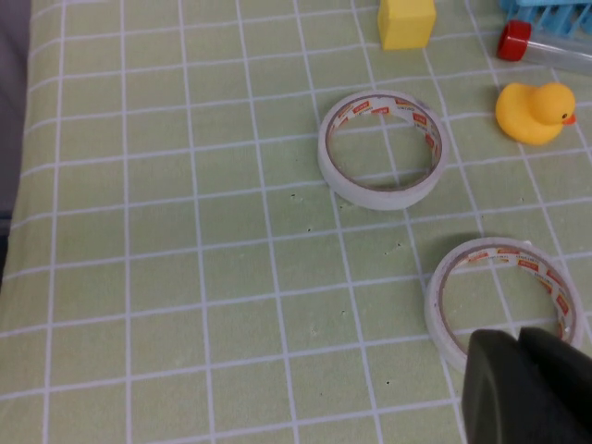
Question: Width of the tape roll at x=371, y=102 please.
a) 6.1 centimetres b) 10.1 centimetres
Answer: b

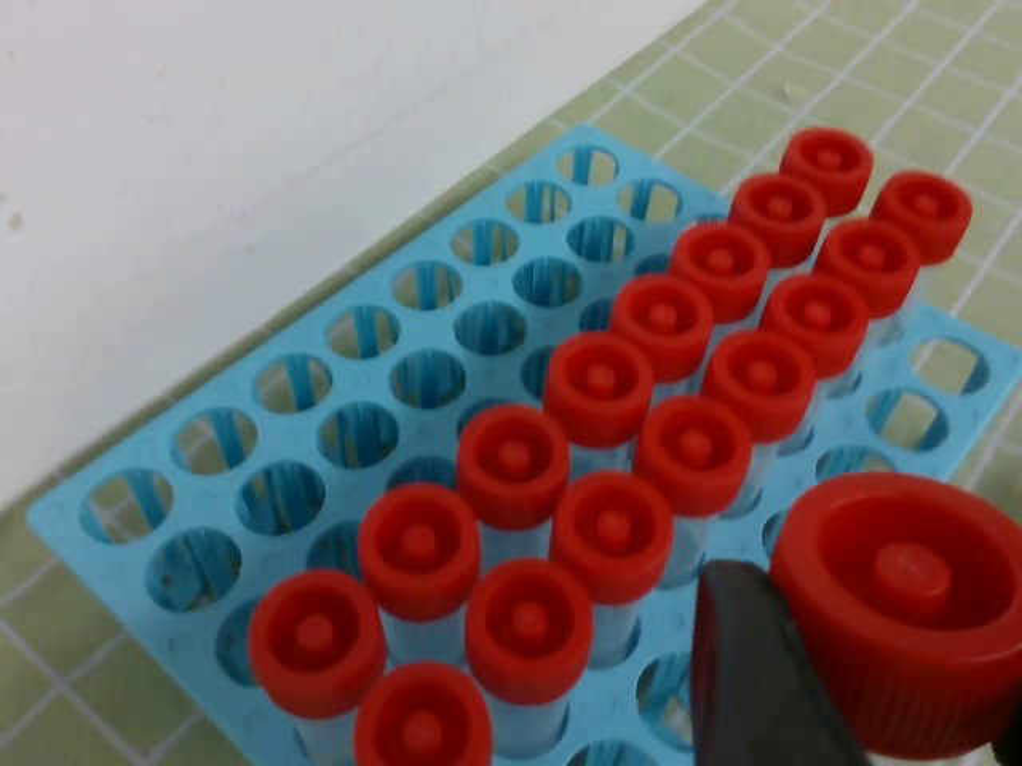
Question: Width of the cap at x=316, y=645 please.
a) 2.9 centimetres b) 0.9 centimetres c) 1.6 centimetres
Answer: a

